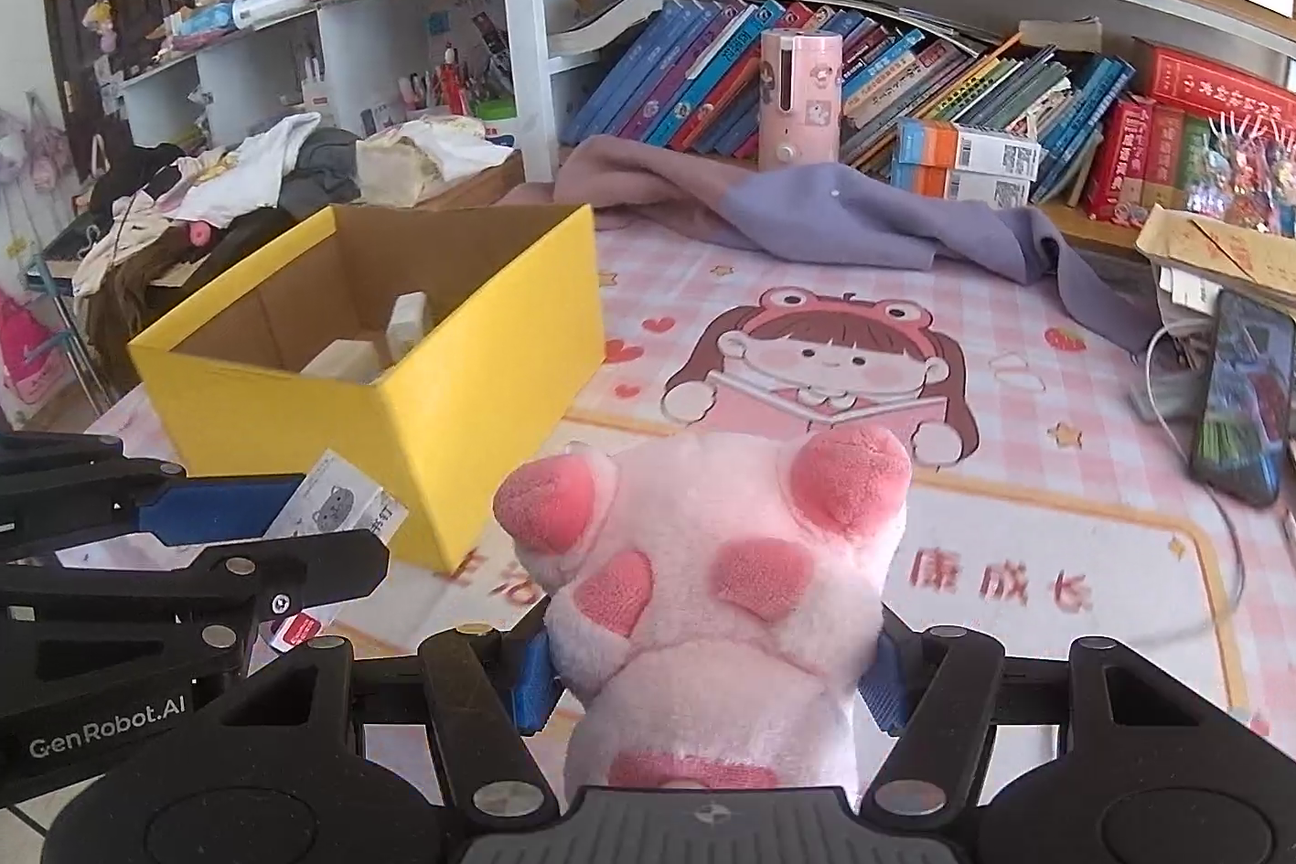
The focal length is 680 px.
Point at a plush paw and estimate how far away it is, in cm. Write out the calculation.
Position in the image: (721, 607)
Edge pixels: (547, 611), (882, 608)
Size in pixels = sqrt((882 - 547)^2 + (611 - 608)^2) = 335 px
Physical size ≈ 5.5 cm
Depth = focal length * physical size / size in pixels = 680 * 5.5 / 335 = 11.2 cm
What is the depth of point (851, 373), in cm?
46.7
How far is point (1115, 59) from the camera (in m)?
0.55
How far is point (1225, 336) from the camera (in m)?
0.39
